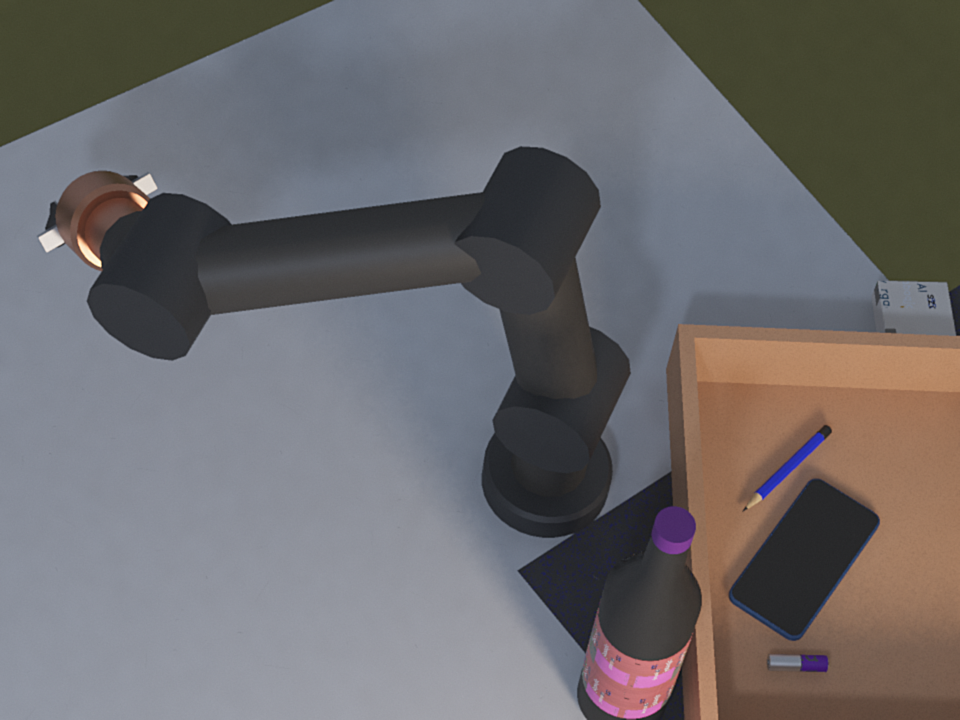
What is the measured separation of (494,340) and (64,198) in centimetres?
43.7

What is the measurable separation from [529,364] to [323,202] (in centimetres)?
43.0

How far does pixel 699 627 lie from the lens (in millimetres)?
1761

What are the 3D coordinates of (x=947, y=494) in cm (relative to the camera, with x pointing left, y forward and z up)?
(-42.0, 193.1, -12.1)

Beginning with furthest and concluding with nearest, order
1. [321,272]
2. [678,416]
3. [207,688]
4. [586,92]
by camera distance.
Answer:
[586,92] > [678,416] > [207,688] > [321,272]

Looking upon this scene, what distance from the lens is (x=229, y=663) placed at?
1.795m

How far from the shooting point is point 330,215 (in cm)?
161.4

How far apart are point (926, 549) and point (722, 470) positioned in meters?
0.192

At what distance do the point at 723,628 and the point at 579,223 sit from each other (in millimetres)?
427

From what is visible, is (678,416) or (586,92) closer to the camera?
(678,416)

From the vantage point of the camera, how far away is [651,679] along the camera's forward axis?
1.688m

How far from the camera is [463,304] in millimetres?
2008

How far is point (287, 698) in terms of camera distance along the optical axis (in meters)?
1.782

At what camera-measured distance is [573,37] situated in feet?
7.207

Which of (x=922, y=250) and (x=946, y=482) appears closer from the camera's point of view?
(x=946, y=482)

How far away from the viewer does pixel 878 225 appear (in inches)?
125.97

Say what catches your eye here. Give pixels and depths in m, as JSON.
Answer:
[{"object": "battery", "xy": [797, 663], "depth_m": 1.814}, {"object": "pencil", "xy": [789, 466], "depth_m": 1.924}]

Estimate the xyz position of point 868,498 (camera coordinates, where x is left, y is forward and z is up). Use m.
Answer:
(-0.347, 1.923, -0.124)
